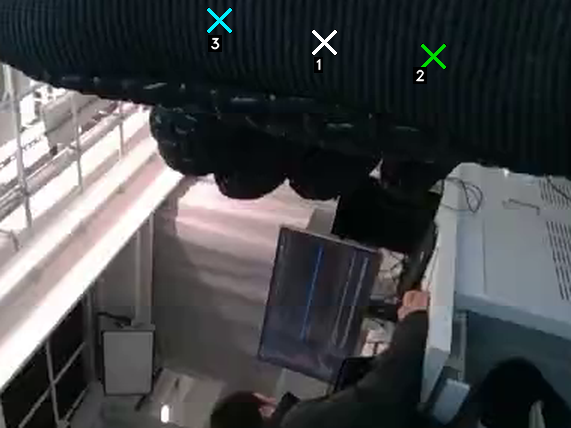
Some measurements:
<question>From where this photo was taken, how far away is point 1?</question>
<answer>around 7.1 cm</answer>
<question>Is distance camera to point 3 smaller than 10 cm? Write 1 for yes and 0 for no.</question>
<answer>1</answer>
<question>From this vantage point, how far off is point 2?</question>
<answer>around 6.8 cm</answer>
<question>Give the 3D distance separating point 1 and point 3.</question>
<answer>around 1.3 cm</answer>
